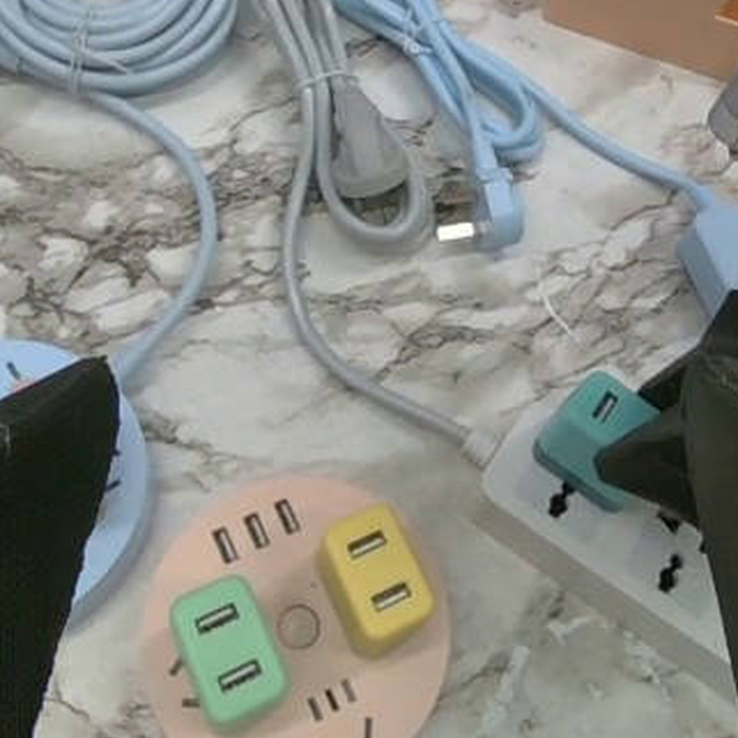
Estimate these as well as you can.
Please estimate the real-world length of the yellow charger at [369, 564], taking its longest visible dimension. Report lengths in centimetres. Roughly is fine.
4 centimetres
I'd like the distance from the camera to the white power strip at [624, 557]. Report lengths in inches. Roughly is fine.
15 inches
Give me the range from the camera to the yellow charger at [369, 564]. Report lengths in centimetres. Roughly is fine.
32 centimetres
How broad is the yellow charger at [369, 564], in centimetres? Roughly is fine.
3 centimetres
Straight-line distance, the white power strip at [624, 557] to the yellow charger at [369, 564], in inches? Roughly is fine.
5 inches
